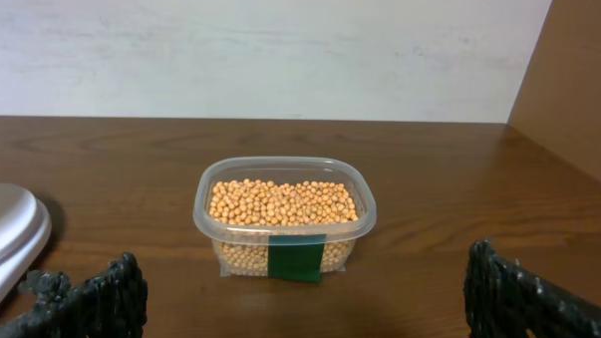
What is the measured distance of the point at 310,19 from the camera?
0.535m

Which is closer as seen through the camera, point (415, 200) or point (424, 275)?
point (424, 275)

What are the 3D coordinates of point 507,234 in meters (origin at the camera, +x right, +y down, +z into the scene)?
(0.248, 0.079, 0.387)

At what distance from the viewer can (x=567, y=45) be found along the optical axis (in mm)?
563

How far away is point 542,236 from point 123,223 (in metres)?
0.486

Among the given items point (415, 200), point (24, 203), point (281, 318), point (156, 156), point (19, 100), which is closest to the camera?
point (281, 318)

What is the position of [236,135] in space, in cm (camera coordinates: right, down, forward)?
(-10.8, -5.8, 54.9)

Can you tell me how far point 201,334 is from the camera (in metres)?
0.251

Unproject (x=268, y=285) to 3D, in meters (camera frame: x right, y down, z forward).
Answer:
(-0.029, 0.107, 0.296)

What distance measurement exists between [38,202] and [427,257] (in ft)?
1.314

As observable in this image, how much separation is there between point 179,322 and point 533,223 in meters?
0.423

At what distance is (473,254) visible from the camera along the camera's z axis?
0.093 m

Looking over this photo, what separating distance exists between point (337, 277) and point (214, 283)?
0.377 ft

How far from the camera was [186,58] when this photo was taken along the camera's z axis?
54.0 cm

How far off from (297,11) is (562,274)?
0.498m

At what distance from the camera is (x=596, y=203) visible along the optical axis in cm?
46.0

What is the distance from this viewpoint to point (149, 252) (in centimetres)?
31.6

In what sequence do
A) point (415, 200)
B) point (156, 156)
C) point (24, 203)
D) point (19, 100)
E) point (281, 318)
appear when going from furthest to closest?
point (19, 100), point (156, 156), point (415, 200), point (24, 203), point (281, 318)

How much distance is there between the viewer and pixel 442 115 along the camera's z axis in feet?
2.188

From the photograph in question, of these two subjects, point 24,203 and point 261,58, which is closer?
point 24,203

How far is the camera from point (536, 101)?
2.050ft

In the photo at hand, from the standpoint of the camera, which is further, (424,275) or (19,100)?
(19,100)

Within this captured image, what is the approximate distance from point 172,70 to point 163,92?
4.4 centimetres
